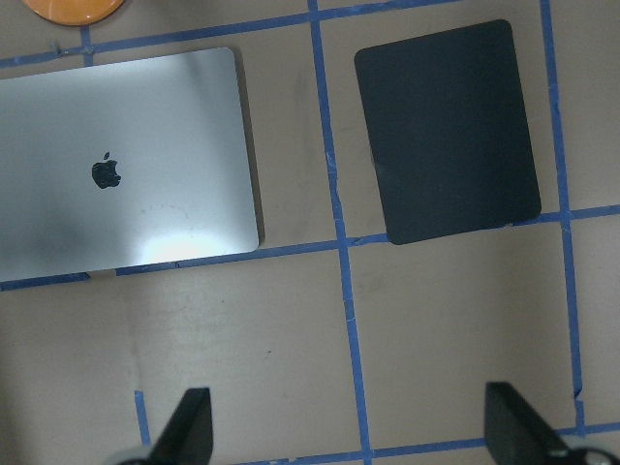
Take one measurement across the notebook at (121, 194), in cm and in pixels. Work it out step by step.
Physical span ~ 21.3 cm
Endpoints: (105, 65), (131, 265)
Span in the image = sqrt((131 - 105)**2 + (265 - 65)**2) = 202 px
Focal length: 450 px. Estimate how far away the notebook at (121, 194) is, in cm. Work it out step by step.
Distance = focal length * physical span / span in the image = 450 * 21.3 / 202 = 47.5 cm
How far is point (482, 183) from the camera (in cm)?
47.4
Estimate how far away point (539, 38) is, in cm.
46.2
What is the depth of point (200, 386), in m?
0.504
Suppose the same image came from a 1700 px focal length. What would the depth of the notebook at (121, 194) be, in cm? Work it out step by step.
Distance = focal length * physical span / span in the image = 1700 * 21.3 / 202 = 179.3 cm
